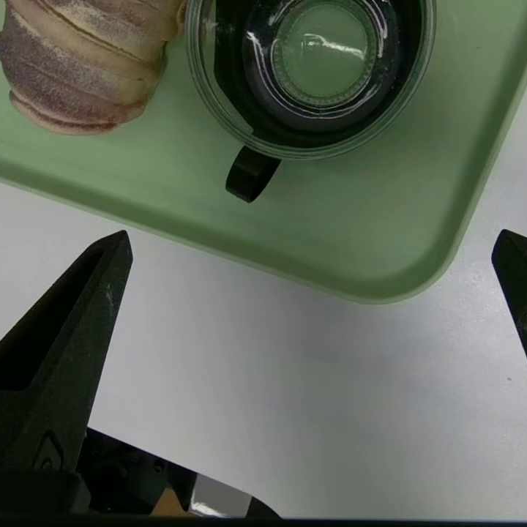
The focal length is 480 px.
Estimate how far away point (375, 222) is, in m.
0.205
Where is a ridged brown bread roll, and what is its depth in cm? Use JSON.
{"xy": [78, 48], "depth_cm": 16.9}
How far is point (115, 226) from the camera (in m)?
0.239
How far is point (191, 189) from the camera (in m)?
0.221
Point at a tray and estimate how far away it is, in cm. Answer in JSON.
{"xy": [351, 228], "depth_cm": 20.8}
